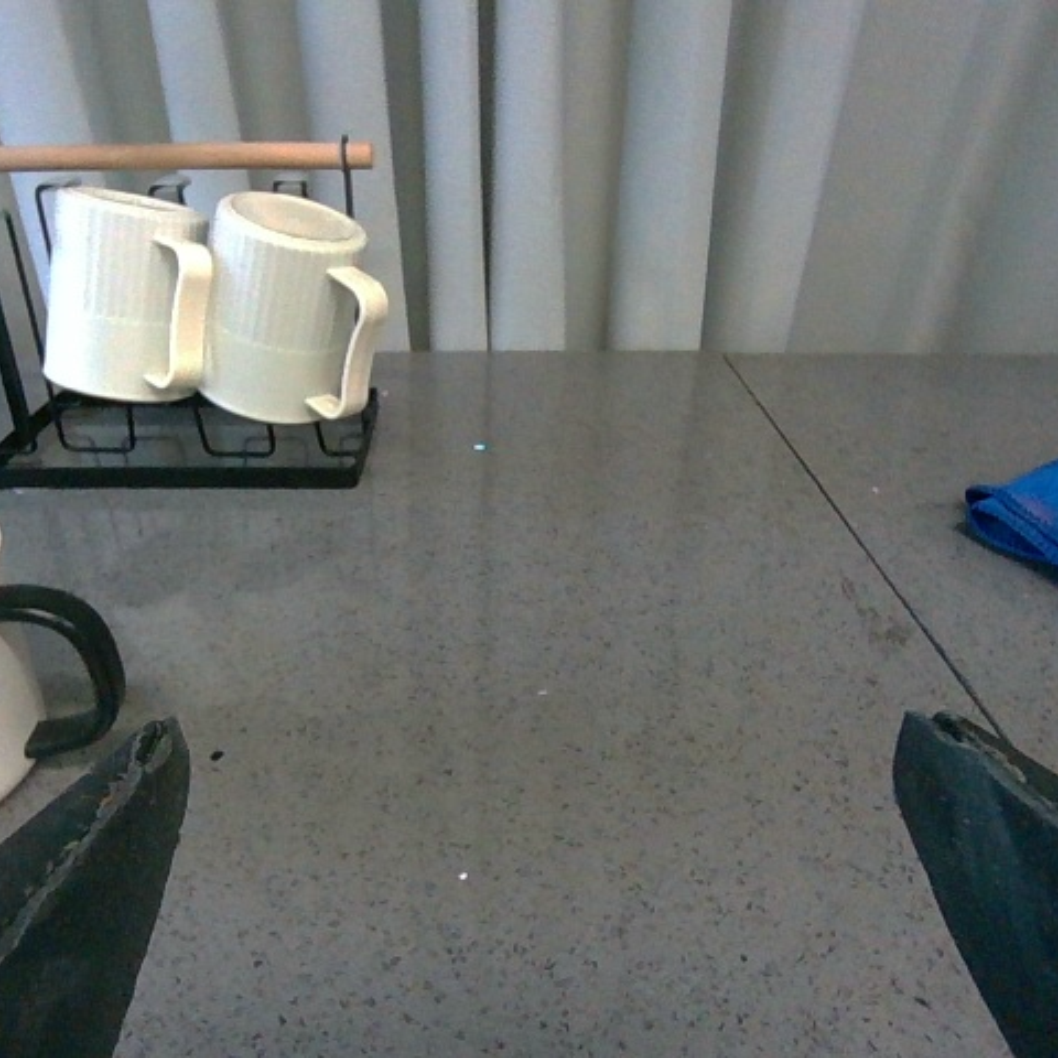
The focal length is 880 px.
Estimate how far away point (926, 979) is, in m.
0.242
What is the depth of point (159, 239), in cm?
42.8
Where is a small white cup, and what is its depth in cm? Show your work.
Pixel: (126, 303)
Edge pixels: (120, 400), (135, 196)
Apparent size = √((135 - 120)² + (400 - 196)²) = 205 px
True size ≈ 10.3 cm
Distance = focal length · true size / apparent size = 880 · 10.3 / 205 = 44.2 cm
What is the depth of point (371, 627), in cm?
38.9
